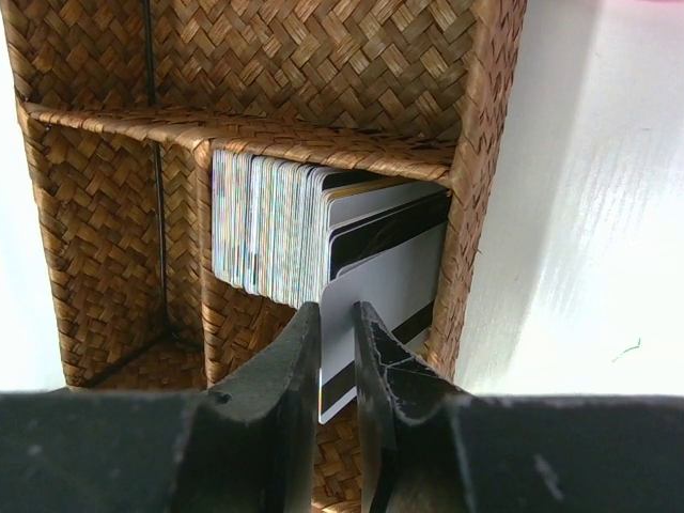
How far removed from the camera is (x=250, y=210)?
0.163 m

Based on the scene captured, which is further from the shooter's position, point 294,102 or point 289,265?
point 294,102

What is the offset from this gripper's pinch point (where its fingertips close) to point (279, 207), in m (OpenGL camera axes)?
(-0.019, 0.034, -0.008)

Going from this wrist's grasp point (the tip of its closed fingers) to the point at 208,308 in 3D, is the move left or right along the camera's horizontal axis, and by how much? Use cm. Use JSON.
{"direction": "left", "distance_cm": 5.4}

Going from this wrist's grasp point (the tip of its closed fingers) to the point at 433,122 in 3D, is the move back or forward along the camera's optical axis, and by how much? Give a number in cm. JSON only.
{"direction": "forward", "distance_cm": 5.1}

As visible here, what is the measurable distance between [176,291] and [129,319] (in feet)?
0.104

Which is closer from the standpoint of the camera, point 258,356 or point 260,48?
point 258,356

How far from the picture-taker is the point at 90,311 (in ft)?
0.810

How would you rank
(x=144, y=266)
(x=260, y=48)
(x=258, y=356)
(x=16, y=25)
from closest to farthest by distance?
(x=258, y=356) < (x=16, y=25) < (x=260, y=48) < (x=144, y=266)

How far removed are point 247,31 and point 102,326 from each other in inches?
6.88

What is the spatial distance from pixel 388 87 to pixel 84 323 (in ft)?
0.647

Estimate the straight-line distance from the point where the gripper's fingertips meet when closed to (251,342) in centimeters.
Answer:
9.4

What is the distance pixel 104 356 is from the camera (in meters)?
0.261

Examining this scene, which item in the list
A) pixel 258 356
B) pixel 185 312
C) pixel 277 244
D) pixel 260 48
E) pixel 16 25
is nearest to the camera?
pixel 258 356

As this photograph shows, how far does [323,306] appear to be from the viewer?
13.5cm

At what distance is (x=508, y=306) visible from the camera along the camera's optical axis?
22.0cm

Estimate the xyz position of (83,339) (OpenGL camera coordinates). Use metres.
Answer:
(-0.139, -0.045, -0.247)

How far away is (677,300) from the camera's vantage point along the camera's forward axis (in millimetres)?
192

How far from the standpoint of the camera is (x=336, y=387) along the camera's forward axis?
147 millimetres

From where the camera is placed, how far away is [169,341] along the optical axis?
0.295m

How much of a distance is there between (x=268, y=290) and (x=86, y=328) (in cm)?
13.7

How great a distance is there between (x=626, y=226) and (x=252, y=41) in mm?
187

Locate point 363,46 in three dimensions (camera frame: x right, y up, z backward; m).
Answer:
(0.010, 0.092, -0.201)

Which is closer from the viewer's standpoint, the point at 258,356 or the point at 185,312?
the point at 258,356

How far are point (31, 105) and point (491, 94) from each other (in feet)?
0.602

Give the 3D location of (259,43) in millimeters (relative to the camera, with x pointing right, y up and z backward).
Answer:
(-40, 102, -220)

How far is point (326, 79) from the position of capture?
0.698ft
